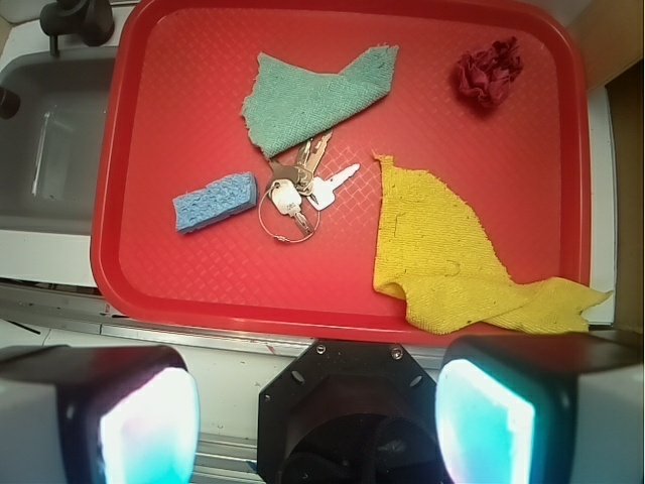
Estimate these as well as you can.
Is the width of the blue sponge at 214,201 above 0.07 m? no
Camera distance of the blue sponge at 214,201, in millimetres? 272 mm, roughly.
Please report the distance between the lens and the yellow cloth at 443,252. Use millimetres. 271 mm from the camera.
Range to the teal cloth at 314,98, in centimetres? The depth is 28.3 cm.
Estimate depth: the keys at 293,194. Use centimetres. About 27.8 cm.
